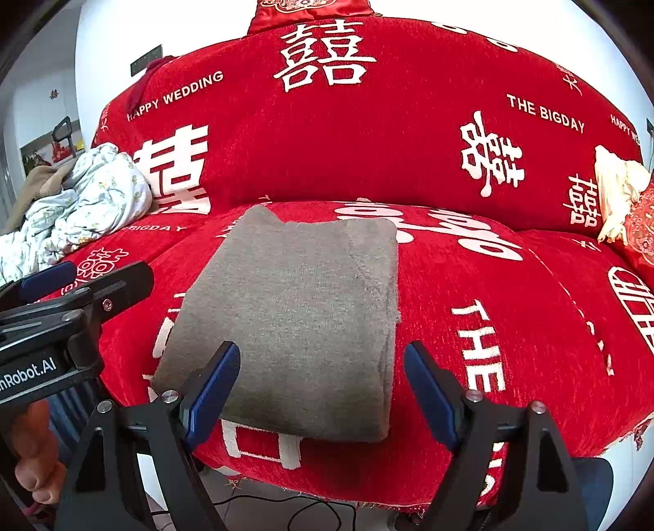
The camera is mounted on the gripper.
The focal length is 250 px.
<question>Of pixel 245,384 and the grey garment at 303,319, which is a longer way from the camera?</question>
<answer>the grey garment at 303,319</answer>
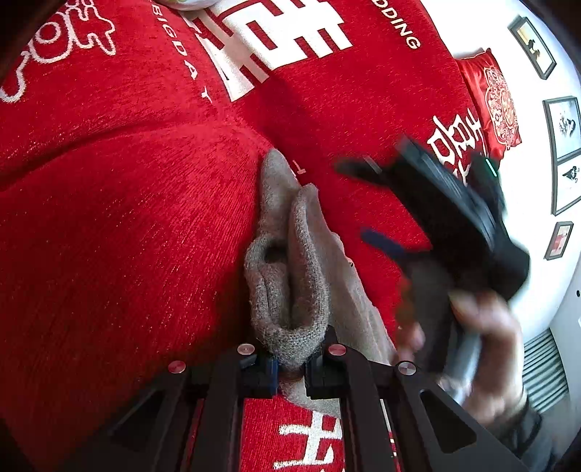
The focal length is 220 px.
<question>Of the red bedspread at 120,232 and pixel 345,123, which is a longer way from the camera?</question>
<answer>pixel 345,123</answer>
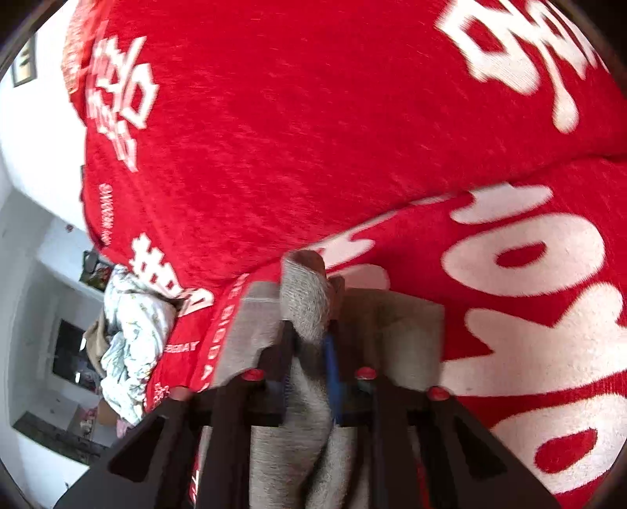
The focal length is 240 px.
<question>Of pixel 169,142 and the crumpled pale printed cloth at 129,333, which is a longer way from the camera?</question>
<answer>the crumpled pale printed cloth at 129,333</answer>
